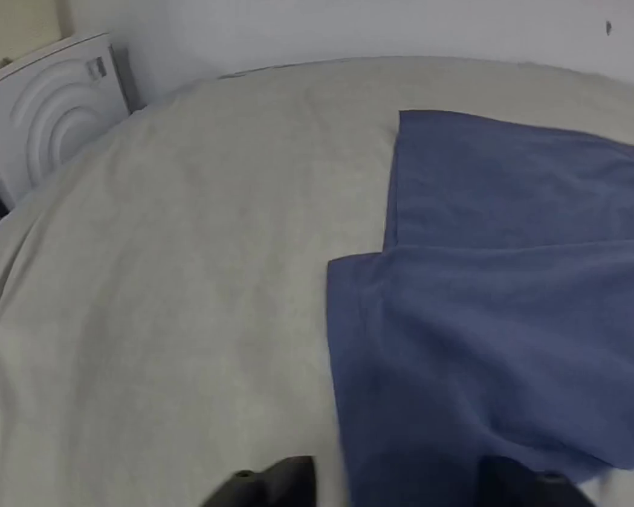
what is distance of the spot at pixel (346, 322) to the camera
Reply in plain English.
It's about 172 millimetres away.
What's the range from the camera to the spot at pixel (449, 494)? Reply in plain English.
98 millimetres, roughly.
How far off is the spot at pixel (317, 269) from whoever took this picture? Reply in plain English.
The spot at pixel (317, 269) sits about 209 millimetres away.
